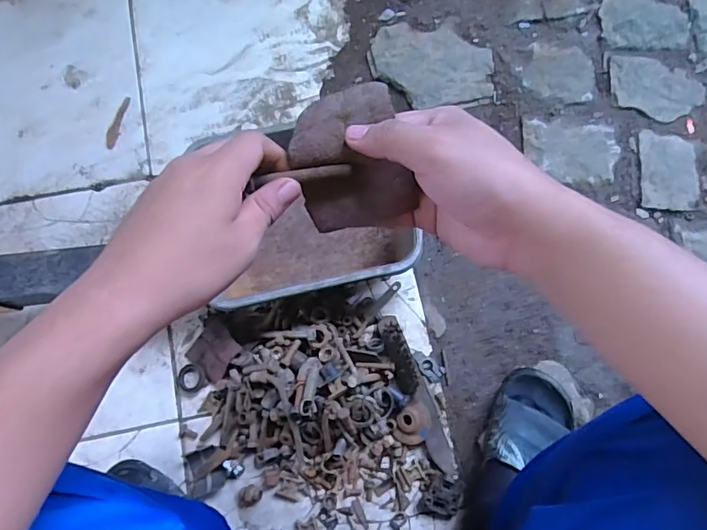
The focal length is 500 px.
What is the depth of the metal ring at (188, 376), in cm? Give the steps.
Edge pixels: (191, 363), (190, 393)
Actual span ≈ 4.8 cm
Span in pixels = √((191 − 190)² + (393 − 363)²) = 30 px
Distance from the camera = focal length × actual span ÷ span in pixels = 500 × 4.8 ÷ 30 = 80.0 cm
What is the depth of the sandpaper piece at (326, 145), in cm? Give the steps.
Edge pixels: (337, 91), (379, 226)
Actual span ≈ 9.6 cm
Span in pixels = √((379 − 337)² + (226 − 91)²) = 141 px
Distance from the camera = focal length × actual span ÷ span in pixels = 500 × 9.6 ÷ 141 = 34.0 cm
